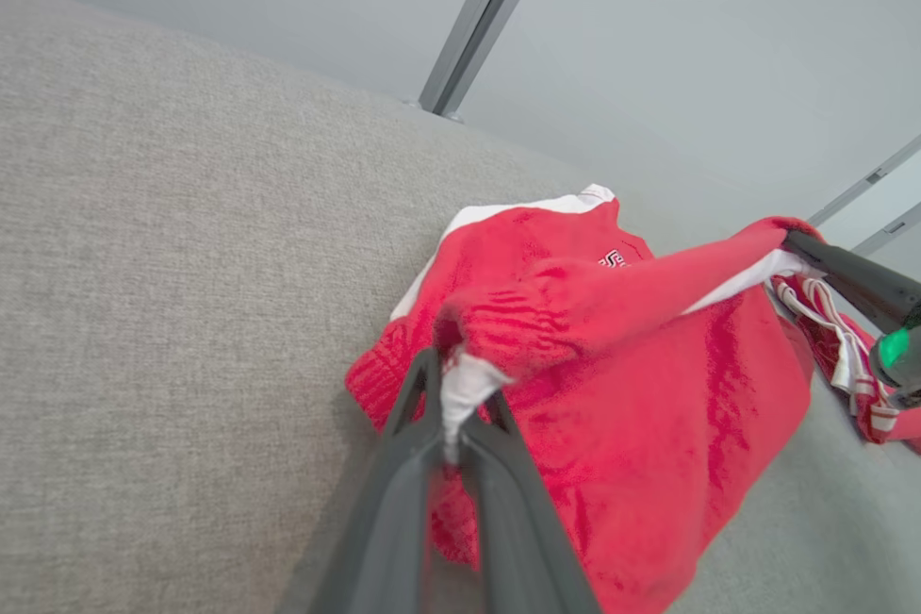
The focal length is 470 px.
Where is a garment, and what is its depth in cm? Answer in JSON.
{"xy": [648, 398], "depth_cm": 18.1}
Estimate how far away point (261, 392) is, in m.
0.150
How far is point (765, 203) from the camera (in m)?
0.995
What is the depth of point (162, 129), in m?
0.202
